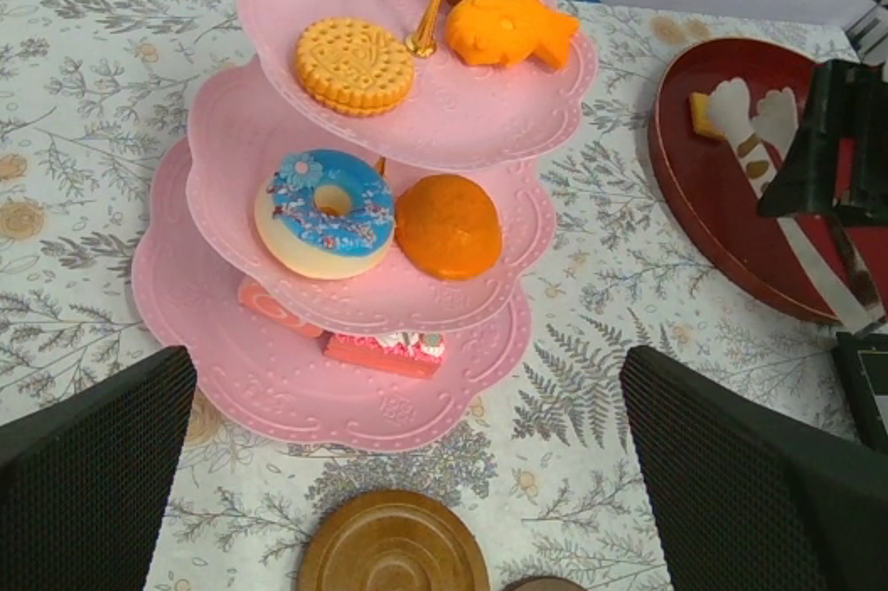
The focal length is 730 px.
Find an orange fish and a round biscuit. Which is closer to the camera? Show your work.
Orange fish: at (513, 27), depth ≈ 31.5 cm
Round biscuit: at (354, 64), depth ≈ 28.5 cm
Comparison: 28.5 < 31.5
Closer to the camera: round biscuit
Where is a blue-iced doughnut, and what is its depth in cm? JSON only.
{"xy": [326, 211], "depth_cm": 35.8}
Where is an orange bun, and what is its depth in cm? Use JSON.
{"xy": [449, 224], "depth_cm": 37.5}
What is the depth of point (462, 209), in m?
0.379
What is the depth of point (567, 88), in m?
0.320
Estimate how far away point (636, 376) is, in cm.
14.0
